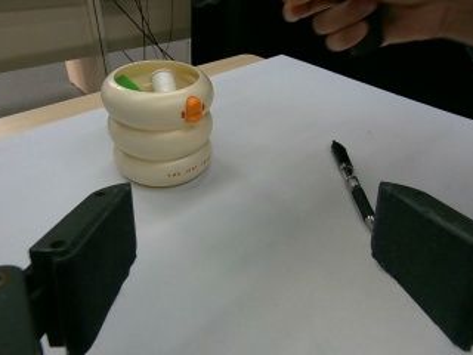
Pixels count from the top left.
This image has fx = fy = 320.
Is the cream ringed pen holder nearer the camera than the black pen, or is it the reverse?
The cream ringed pen holder is nearer the lens.
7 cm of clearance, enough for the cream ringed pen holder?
nope
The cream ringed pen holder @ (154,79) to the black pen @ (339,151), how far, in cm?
Straight line: 22.4 cm.
